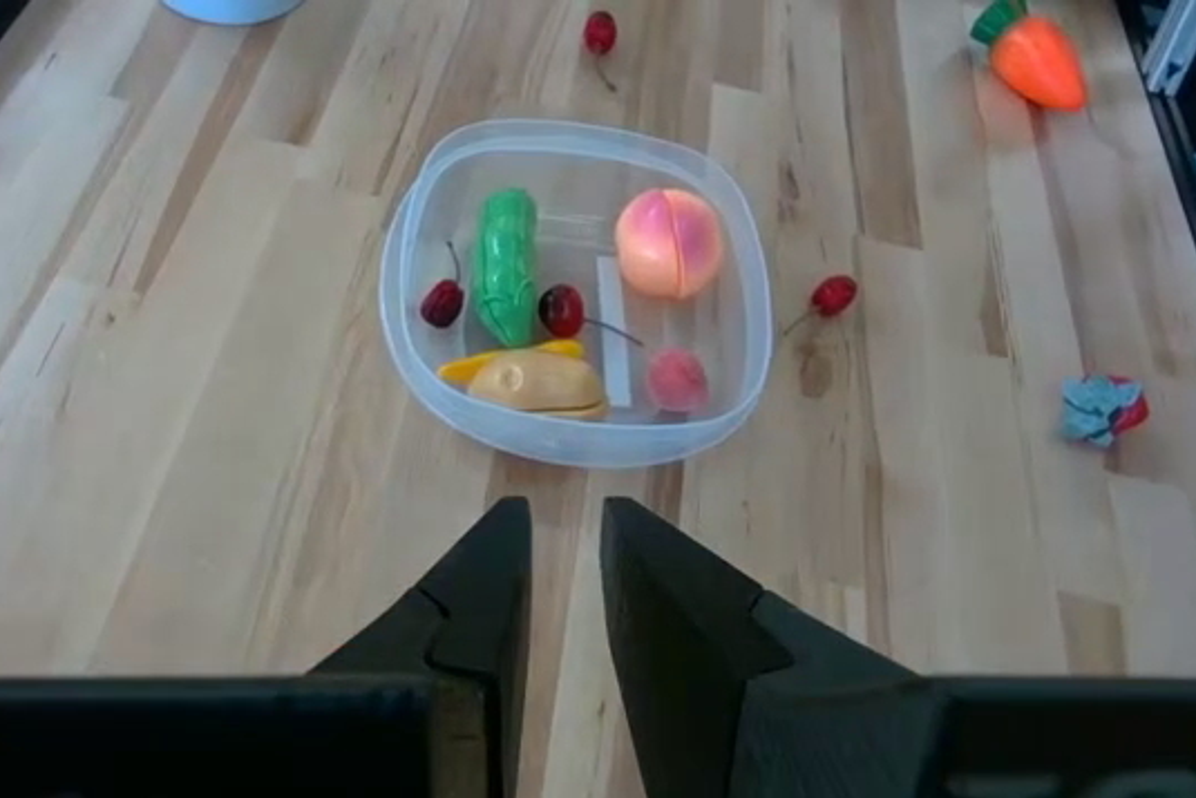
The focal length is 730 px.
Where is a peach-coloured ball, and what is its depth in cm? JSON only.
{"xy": [669, 226], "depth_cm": 33.7}
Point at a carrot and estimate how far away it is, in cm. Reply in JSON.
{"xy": [1031, 48], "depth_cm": 47.8}
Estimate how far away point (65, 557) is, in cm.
28.3
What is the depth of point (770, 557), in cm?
32.1
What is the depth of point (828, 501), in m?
0.337
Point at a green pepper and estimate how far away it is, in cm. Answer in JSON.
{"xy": [504, 260], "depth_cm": 33.1}
